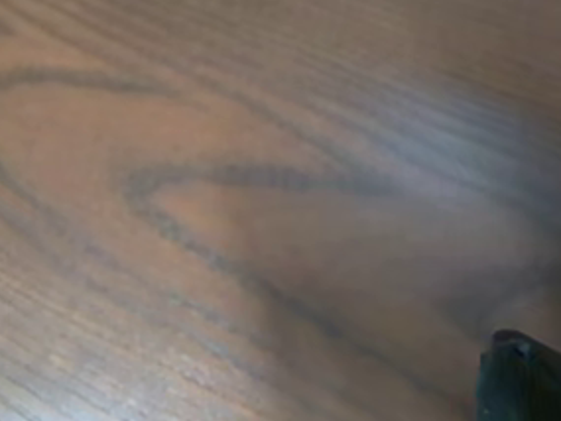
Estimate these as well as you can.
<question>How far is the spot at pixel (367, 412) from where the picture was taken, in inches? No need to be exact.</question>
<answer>10 in</answer>
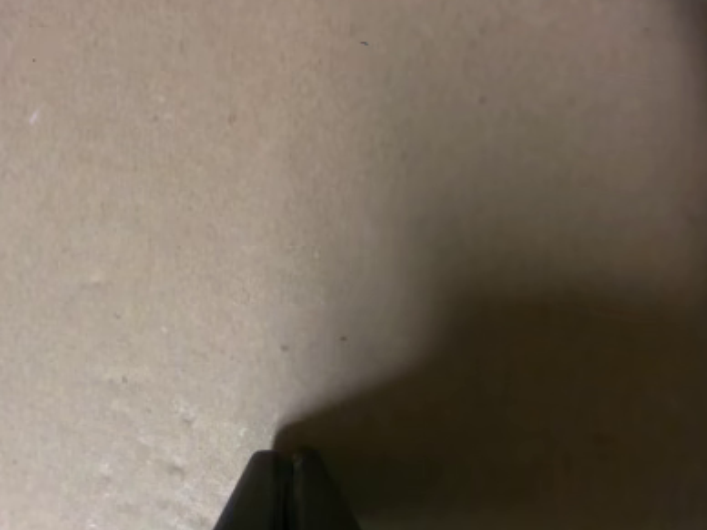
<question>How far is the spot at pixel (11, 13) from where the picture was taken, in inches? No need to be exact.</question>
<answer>4 in</answer>
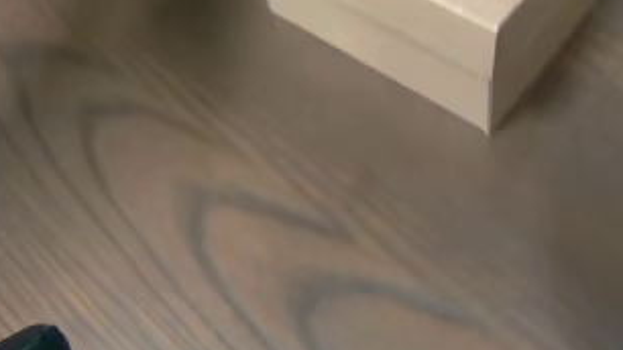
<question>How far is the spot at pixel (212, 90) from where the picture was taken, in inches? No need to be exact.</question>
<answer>18 in</answer>
